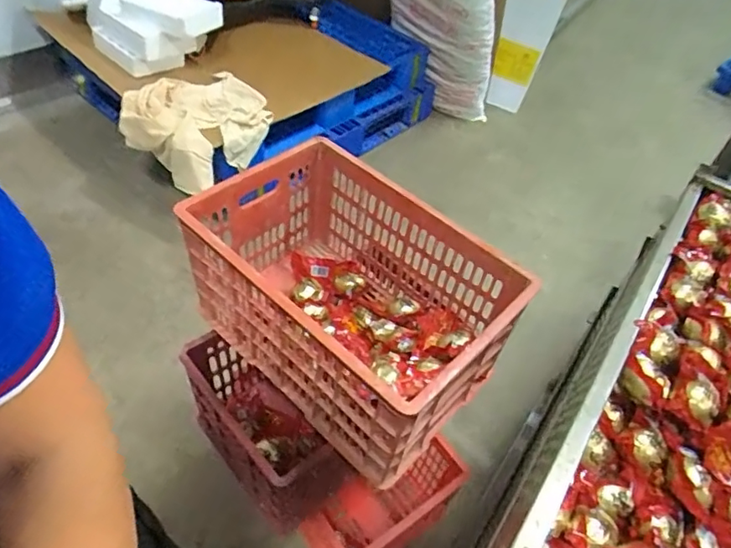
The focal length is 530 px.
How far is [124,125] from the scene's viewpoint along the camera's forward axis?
5.140ft

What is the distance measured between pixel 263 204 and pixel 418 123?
1730 mm

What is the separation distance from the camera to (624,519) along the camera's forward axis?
0.573 m

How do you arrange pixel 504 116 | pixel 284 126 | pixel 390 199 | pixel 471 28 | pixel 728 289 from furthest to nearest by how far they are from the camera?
pixel 504 116 > pixel 471 28 > pixel 284 126 > pixel 390 199 > pixel 728 289

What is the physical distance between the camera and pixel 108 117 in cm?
200.1

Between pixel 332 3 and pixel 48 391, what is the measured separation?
7.199 feet

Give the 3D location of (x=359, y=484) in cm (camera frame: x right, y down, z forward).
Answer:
(-1.4, 46.5, 117.1)

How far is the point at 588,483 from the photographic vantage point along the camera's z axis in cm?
57.4

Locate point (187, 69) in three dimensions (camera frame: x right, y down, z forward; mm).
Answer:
(-589, -678, 1755)

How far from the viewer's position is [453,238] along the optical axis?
82.1cm

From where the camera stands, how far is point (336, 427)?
2.574 feet

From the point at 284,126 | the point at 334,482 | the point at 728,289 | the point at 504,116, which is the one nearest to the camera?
the point at 728,289

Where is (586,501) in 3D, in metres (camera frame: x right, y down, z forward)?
(0.237, 0.244, 0.569)

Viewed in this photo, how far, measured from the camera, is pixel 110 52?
1.784 m

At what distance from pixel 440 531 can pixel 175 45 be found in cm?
154.9

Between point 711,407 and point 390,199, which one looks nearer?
point 711,407

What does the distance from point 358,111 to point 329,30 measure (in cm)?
37.8

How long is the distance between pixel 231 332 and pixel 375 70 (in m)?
1.659

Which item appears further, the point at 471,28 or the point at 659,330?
the point at 471,28

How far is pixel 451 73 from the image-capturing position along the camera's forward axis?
2.359 metres

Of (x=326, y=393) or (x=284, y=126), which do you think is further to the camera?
(x=284, y=126)

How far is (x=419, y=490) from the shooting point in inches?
47.48

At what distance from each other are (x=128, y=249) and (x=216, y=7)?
0.800 m
